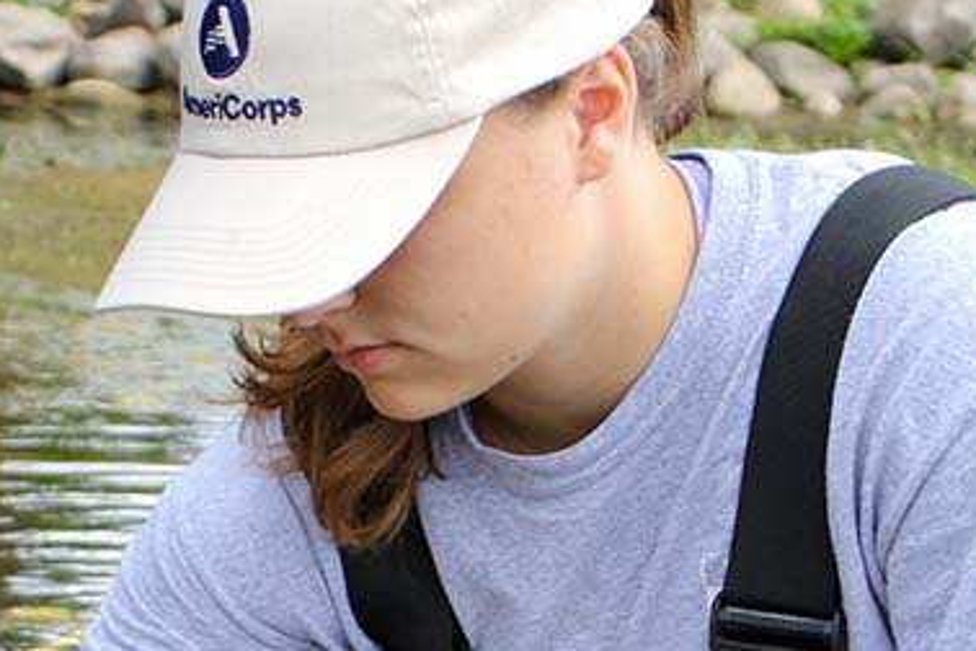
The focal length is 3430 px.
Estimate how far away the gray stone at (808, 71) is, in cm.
1205.5
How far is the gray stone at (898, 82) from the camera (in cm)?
1192.2
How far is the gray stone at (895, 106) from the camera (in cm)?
1175.0
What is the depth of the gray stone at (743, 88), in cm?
1173.4
